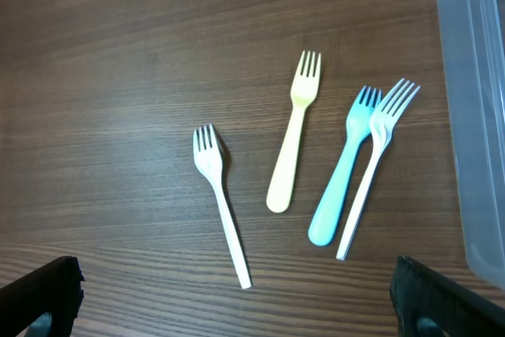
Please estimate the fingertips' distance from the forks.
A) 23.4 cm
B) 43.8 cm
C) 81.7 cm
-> A) 23.4 cm
